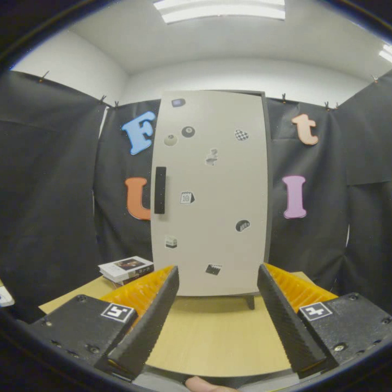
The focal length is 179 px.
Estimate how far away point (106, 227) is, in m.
1.06
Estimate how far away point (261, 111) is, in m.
0.50
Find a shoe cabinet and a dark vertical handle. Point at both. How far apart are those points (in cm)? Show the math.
Shoe cabinet: at (211, 196), depth ≈ 50.2 cm
Dark vertical handle: at (159, 190), depth ≈ 48.6 cm
Offset in the image plane ≈ 14.5 cm
Depth offset = 50.2 - 48.6 = 1.6 cm
Distance = sqrt(offset in the image plane^2 + depth offset^2) = sqrt(14.5^2 + 1.6^2) = 14.6 cm
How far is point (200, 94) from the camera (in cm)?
49.8
